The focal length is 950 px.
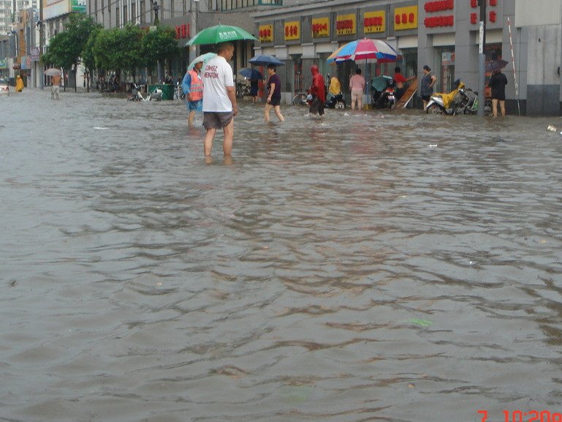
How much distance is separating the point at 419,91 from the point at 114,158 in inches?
938

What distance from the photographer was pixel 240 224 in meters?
8.24

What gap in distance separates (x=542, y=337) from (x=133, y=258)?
3.14 metres

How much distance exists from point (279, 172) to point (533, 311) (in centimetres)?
729

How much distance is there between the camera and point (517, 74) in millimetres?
32962

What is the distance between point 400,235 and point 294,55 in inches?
1774

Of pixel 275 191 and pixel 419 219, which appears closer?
pixel 419 219

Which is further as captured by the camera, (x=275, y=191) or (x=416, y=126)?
(x=416, y=126)

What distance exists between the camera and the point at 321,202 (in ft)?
31.6

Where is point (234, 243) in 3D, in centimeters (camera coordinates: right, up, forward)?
(-36, -26, 738)

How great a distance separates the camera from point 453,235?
25.4ft

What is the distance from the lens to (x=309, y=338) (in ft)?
16.1

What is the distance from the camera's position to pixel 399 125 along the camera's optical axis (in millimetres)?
24967

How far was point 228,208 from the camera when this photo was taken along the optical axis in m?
9.23

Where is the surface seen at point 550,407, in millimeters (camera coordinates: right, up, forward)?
(1121, -814, 3939)

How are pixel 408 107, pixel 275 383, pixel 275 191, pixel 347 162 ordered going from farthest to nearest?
pixel 408 107
pixel 347 162
pixel 275 191
pixel 275 383

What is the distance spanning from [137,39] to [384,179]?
207ft

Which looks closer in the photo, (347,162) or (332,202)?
(332,202)

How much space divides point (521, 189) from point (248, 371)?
7.02m

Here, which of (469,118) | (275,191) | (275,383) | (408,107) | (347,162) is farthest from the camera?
(408,107)

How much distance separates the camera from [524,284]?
6.01 meters

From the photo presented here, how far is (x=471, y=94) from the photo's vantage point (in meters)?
33.9

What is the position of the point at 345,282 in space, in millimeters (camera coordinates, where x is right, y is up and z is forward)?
(413, -460, 6081)
